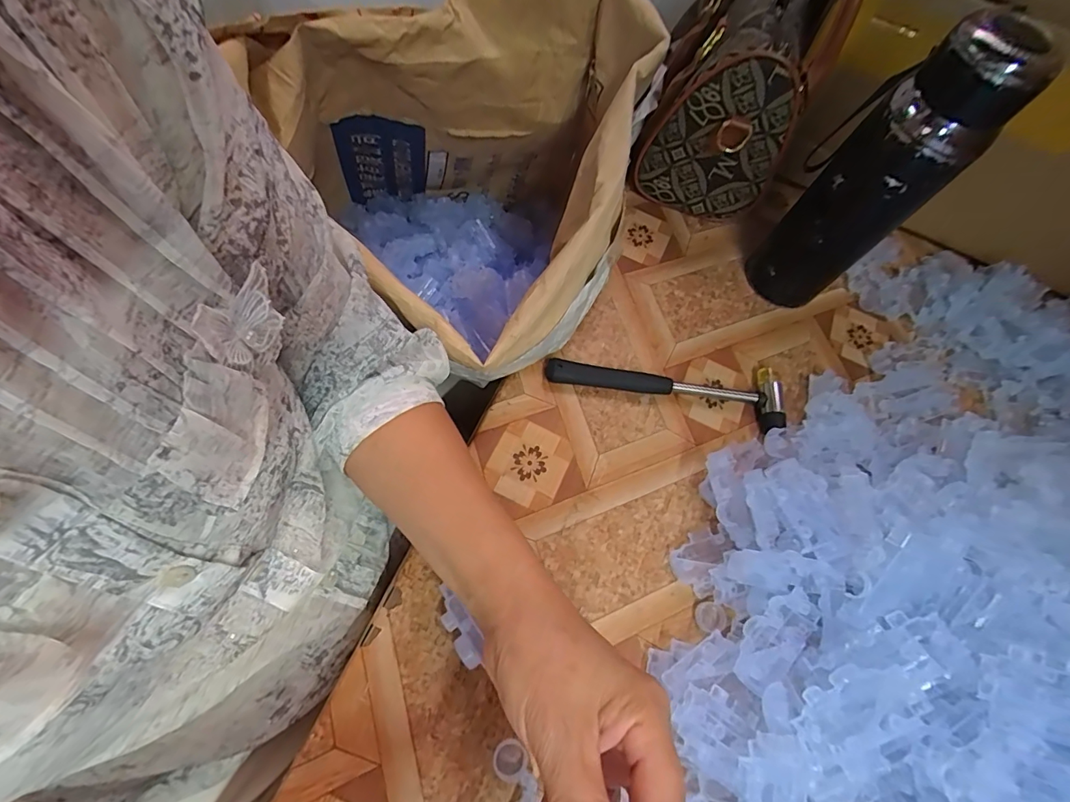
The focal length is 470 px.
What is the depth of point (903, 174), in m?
0.347
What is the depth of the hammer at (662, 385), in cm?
40.3
